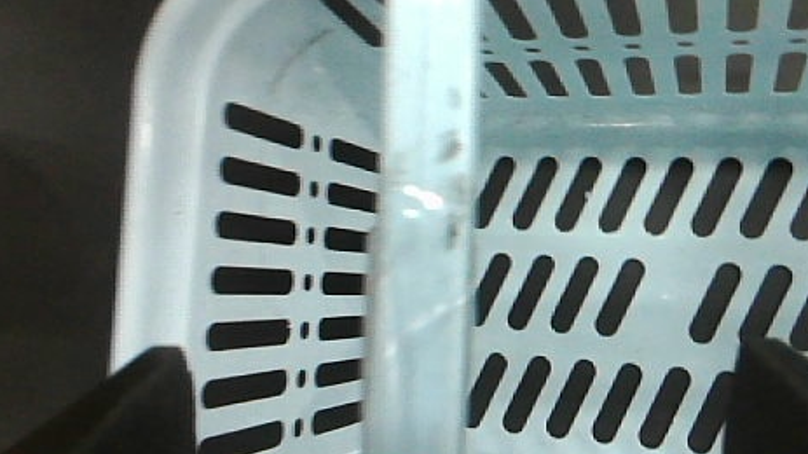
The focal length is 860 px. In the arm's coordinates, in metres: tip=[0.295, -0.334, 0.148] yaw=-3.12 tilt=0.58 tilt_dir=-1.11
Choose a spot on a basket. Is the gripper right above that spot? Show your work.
Basket: pixel (650, 144)
Spot straight below the gripper: (465, 400)
Offset right in the picture: about 0.019 m
Offset up in the picture: about 0.080 m
Picture right, in the arm's axes = (cos(yaw), sin(yaw)) = (cos(-3.12), sin(-3.12)) = (-1.000, -0.022)
Picture up, in the arm's axes = (-sin(yaw), cos(yaw)) = (0.022, -1.000)
Move = offset right * picture right + offset up * picture up = 0.019 * (-1.000, -0.022) + 0.080 * (0.022, -1.000) = (-0.017, -0.080) m
Target = tip + move = (0.295, -0.334) + (-0.017, -0.080) = (0.278, -0.414) m
Length of the move = sqrt((-0.017)^2 + (-0.080)^2) = 0.082 m
Lined up (within 0.02 m)? 0.082 >= 0.02, so no
